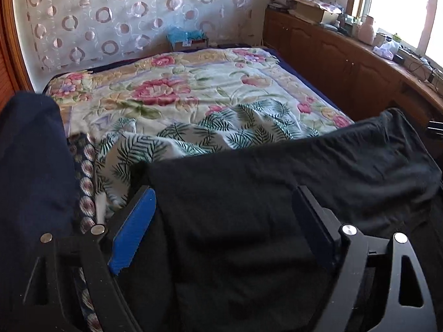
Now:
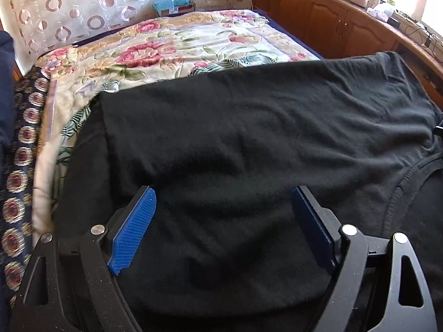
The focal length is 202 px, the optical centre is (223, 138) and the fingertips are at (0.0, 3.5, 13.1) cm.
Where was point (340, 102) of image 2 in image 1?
[345, 172]
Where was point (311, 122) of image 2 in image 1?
[320, 196]
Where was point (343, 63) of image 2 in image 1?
[350, 133]
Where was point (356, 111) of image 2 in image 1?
[358, 179]
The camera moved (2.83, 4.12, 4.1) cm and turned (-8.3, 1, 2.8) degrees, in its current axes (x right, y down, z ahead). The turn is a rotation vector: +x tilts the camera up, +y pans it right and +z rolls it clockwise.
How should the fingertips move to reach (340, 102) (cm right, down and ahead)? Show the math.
In image 1: (345, 172)
Lens distortion: too large to triangulate
Estimated depth ≈ 17.6 cm
Right of the camera ≈ 11.8 cm
Down from the camera ≈ -3.6 cm
From the fingertips = (right, down, depth) − fingertips = (11.8, -3.6, 17.6) − (0.0, 3.5, 13.1) = (11.8, -7.1, 4.5) cm
Would the fingertips close on that exact spot? no
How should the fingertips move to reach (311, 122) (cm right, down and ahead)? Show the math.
In image 1: (320, 196)
Lens distortion: too large to triangulate
Estimated depth ≈ 15.7 cm
Right of the camera ≈ 7.4 cm
Down from the camera ≈ -1.4 cm
From the fingertips = (right, down, depth) − fingertips = (7.4, -1.4, 15.7) − (0.0, 3.5, 13.1) = (7.4, -4.9, 2.6) cm
Would the fingertips close on that exact spot? no
